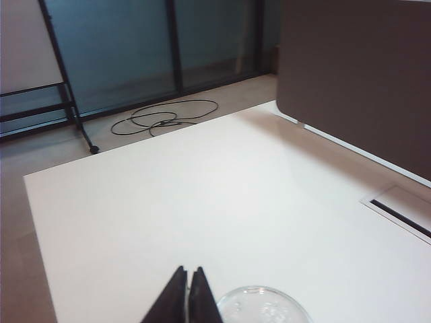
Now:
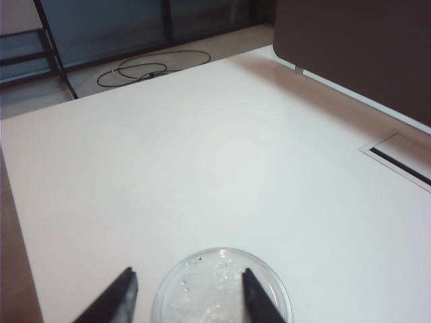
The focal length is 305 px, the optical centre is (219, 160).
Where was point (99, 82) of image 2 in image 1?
[113, 130]
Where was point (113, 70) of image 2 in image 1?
[126, 119]
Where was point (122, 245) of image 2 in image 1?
[140, 296]
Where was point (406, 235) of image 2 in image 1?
[408, 286]
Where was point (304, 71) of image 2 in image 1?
[305, 125]
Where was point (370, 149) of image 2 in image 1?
[371, 201]
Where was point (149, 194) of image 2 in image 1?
[164, 246]
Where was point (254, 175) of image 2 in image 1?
[263, 227]
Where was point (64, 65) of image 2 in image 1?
[81, 115]
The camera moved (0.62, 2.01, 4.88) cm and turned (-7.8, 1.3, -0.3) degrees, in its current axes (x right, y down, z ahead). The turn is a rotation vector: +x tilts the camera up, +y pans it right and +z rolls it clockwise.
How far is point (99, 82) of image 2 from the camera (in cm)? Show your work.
In image 1: (113, 130)
Lens distortion: small
Corrected for the turn = (113, 130) rotated by (7.8, -1.3, 0.3) degrees = (103, 86)
Shift in x = 103 - 99 = 4 px, too small to triangulate
Estimated depth ~ 233.7 cm
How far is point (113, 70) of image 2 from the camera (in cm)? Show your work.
In image 1: (126, 119)
Lens distortion: small
Corrected for the turn = (126, 119) rotated by (7.8, -1.3, 0.3) degrees = (116, 75)
Shift in y = 75 - 70 = 5 px, too small to triangulate
Estimated depth ~ 249.2 cm
